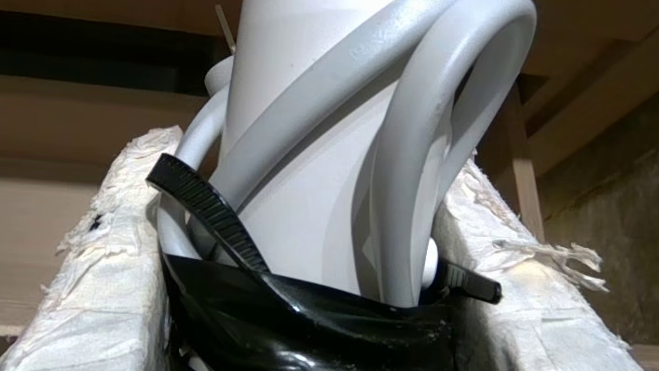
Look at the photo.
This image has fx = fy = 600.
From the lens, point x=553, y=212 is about 706 mm away.
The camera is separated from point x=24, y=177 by 538 mm.
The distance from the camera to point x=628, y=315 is 589 mm.
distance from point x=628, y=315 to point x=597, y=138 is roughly 175 mm
